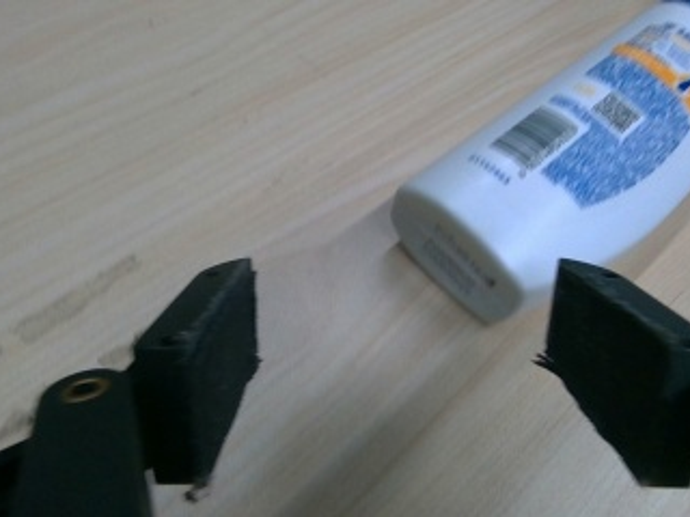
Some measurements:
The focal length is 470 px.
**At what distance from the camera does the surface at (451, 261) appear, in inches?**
Roughly 5.4 in

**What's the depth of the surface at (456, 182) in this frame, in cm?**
Roughly 12.8 cm

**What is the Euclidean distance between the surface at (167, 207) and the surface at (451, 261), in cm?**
Roughly 10.0 cm

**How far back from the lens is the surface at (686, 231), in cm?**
Roughly 16.5 cm

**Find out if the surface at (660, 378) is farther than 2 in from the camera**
Yes

